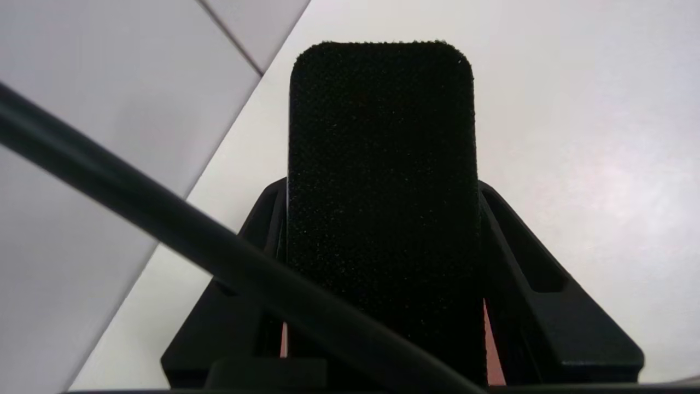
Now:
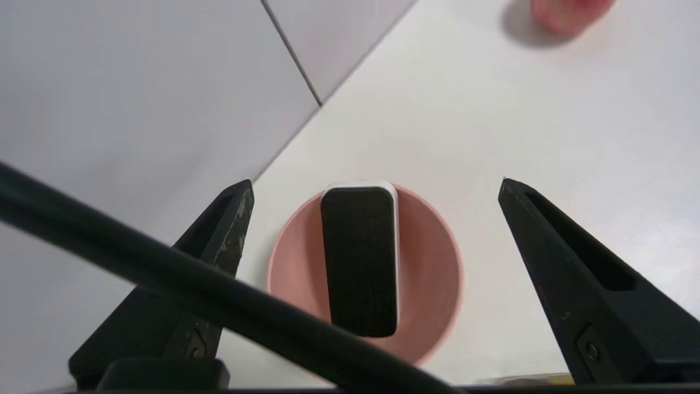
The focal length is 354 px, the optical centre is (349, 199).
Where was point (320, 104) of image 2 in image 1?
[260, 73]
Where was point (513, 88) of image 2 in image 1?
[510, 15]
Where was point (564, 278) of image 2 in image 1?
on the gripper
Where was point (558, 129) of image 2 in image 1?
[579, 60]
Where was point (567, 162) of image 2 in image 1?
[599, 101]
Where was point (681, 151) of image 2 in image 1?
out of view
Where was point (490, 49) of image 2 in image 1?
out of view
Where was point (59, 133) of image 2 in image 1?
out of view
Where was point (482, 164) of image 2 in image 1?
[488, 122]
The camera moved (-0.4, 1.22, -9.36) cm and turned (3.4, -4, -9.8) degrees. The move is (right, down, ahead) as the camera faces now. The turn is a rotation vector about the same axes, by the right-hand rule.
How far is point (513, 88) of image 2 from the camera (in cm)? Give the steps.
Same point in image 1: (510, 15)
Lens distortion: small
With the camera's turn undone = (510, 15) rotated by (-3.4, 4, 9.8) degrees = (564, 67)
Shift in x = 564 - 513 = 51 px
Pixels from centre = 564 - 349 = 215 px
Depth = (focal length × move right - pixels from centre × move ahead) / shift = (354 × (-0.4) - 215 × (-9.36)) / 51 = (-141.6 - (-2012.4)) / 51 = 1870.8 / 51 = 36.7 cm
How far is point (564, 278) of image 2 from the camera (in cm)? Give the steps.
Same point in image 1: it moves with the camera, so can't triangulate
Depth by eye ≈ 8.9 cm
